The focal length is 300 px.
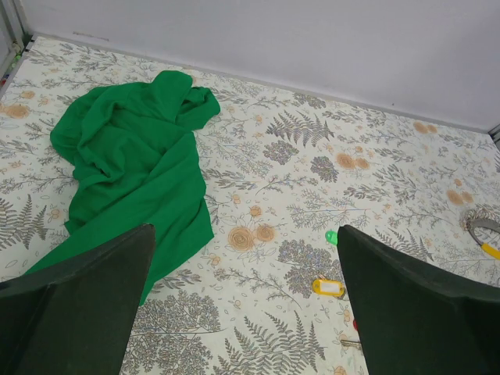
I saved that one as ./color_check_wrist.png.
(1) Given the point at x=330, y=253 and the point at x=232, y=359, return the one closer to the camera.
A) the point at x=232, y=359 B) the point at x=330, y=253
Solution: A)
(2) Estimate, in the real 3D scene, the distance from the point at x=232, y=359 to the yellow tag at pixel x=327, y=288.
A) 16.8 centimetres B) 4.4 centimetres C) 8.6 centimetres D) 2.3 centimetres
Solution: A)
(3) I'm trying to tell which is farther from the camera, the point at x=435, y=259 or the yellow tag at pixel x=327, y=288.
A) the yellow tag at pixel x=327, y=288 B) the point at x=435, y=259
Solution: B)
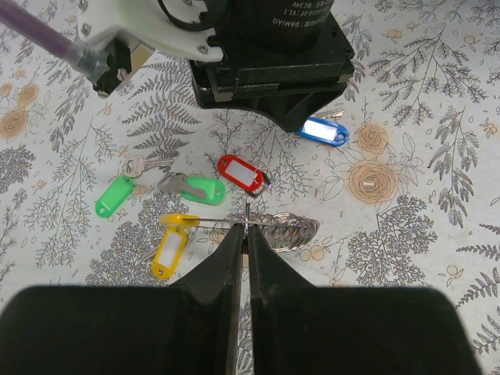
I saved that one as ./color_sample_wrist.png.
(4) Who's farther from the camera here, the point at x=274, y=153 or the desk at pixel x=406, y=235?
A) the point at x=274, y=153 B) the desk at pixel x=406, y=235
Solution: A)
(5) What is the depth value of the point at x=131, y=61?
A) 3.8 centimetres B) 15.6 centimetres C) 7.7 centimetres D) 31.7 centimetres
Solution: B)
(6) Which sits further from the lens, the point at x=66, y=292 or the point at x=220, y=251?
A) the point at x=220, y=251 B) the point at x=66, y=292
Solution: A)
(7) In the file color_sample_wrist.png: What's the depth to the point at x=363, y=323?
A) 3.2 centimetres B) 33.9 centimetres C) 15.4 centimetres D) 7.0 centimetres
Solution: A)
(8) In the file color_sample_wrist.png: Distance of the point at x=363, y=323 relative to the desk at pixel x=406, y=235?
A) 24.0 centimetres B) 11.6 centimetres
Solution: A)
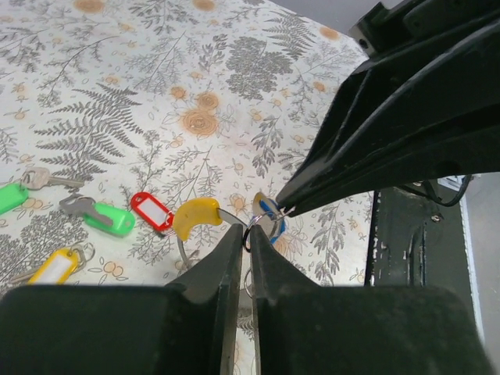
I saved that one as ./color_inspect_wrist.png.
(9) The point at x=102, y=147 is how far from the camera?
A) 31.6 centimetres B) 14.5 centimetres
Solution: A)
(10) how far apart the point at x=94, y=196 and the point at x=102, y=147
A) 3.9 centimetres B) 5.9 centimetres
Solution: B)
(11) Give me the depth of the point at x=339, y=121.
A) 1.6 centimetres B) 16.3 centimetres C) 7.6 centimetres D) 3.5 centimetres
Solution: B)
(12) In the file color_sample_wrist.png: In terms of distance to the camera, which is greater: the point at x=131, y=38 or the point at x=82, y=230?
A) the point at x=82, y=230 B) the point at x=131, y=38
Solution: A)
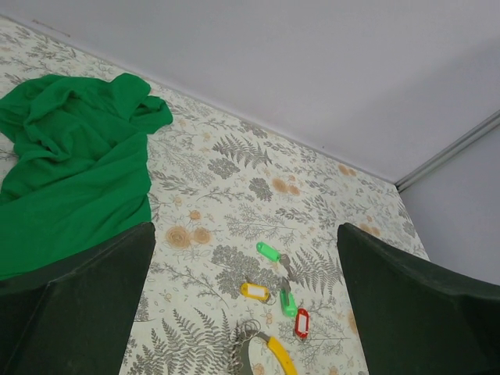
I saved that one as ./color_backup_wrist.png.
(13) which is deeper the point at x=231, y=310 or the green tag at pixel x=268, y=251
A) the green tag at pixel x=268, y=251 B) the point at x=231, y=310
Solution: A)
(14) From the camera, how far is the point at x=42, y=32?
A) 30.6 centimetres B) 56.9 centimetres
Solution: B)
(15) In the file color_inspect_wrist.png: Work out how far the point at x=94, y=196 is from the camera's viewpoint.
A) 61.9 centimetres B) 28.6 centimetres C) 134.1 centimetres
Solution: B)
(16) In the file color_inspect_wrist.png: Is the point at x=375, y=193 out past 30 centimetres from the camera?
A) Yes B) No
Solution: A)
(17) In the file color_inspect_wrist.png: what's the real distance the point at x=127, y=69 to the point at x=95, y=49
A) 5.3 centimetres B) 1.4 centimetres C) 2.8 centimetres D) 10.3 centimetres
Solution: A)
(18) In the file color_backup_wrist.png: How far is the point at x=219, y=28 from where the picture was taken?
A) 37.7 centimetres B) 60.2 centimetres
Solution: B)
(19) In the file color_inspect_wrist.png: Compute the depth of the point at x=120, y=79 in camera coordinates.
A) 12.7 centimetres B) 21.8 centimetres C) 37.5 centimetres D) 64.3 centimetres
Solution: C)
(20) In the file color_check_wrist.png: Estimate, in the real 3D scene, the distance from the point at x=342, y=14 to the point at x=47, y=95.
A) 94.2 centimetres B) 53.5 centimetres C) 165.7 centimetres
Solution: B)
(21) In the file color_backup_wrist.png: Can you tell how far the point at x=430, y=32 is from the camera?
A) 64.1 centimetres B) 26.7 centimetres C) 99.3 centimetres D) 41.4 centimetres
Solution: A)
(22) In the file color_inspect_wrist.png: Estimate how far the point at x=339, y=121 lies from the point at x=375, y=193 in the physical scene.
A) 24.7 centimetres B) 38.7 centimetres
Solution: A)
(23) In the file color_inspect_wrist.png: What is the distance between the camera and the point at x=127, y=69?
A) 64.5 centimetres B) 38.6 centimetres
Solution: B)
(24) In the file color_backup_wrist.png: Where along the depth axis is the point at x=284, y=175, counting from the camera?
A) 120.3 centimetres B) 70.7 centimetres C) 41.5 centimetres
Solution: B)
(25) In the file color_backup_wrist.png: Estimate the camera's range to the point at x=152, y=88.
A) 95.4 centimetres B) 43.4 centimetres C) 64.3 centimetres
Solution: C)
